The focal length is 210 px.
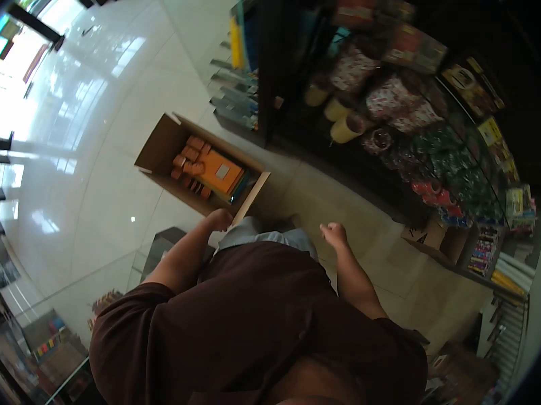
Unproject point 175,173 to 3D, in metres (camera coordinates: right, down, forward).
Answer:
(-0.617, -0.192, 1.243)

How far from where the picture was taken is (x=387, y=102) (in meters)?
0.473

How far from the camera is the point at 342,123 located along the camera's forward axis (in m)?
0.706

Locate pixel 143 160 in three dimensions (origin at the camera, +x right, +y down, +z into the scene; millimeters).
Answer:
(-669, -228, 934)

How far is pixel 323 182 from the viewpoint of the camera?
1.455 meters

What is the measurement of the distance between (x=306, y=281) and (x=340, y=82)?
0.565 metres

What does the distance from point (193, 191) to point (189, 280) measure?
3.484 ft

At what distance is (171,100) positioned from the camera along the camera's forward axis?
1.287m

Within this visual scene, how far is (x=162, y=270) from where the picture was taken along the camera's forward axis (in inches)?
12.76

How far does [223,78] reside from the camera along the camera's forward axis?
75.4cm

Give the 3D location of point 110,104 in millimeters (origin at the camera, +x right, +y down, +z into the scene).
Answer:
(-1682, -1068, 1534)

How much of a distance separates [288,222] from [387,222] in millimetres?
801

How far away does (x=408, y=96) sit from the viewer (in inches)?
15.33

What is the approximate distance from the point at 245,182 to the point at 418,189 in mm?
1055

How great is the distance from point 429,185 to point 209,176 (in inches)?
48.22

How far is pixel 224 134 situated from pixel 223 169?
254 millimetres

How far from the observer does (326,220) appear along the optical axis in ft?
4.725

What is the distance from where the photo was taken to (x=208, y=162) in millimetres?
1243
